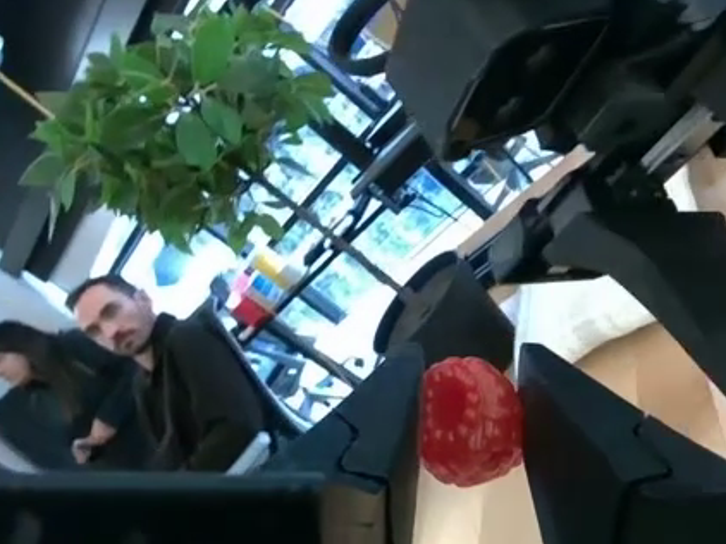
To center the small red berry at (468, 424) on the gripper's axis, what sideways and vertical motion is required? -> Aiming the tool tip at the small red berry at (468, 424) without moving forward requires 0.2 cm to the left and 0.3 cm down.
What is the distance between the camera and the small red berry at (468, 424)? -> Along the camera's viewing axis, the small red berry at (468, 424) is 9.8 cm out.
